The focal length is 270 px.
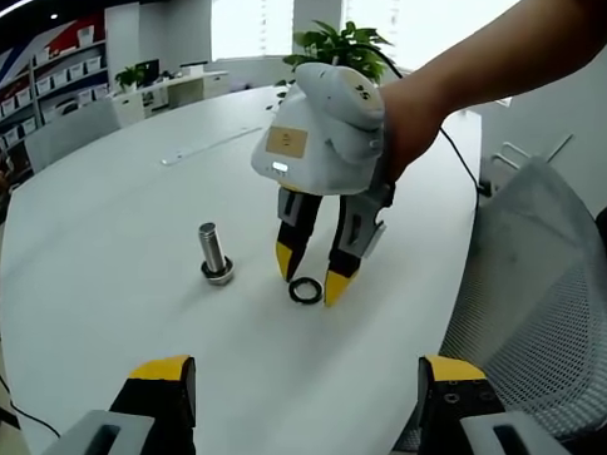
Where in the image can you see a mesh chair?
[534,302]

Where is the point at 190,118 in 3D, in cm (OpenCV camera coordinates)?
(-40.0, -39.5, 83.0)

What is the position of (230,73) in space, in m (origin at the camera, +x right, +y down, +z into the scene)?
(-1.067, -2.310, 3.369)

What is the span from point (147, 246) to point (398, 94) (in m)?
0.334

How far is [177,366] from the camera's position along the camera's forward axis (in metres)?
0.089

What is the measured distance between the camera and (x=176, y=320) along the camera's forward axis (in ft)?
0.746

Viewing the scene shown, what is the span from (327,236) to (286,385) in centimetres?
19.6

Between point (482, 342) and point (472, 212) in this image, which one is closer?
point (482, 342)

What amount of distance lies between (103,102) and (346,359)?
116.7 cm

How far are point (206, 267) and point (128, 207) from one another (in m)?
0.244

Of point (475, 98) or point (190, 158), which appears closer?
point (475, 98)

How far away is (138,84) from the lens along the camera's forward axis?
87.27 inches

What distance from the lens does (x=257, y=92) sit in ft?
4.083

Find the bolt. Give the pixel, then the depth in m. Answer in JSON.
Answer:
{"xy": [215, 252], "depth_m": 0.247}

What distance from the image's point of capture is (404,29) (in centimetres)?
203.1

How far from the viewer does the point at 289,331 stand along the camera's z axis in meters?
0.228

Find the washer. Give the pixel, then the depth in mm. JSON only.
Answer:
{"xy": [306, 290], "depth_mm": 268}

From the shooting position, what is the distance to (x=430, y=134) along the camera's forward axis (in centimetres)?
18.3

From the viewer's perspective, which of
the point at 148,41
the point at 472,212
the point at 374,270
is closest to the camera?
the point at 374,270

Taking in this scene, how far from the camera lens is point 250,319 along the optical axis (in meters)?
0.237
